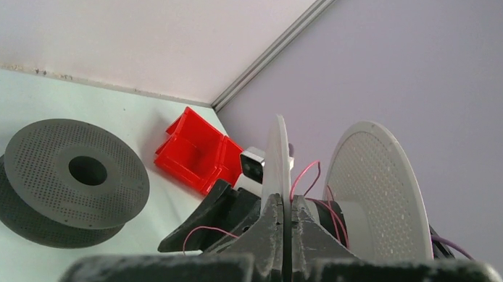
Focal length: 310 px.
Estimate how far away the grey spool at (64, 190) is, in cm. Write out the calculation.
Actual size ≈ 20.2 cm
Edge pixels: (32, 240), (105, 130)
Size in the image = √((105 - 32)² + (240 - 130)²) = 132 px
Distance = focal length × actual size / size in the image = 310 × 20.2 / 132 = 47.4 cm
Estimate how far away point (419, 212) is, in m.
0.149
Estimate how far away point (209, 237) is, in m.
0.415
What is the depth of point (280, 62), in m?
0.985
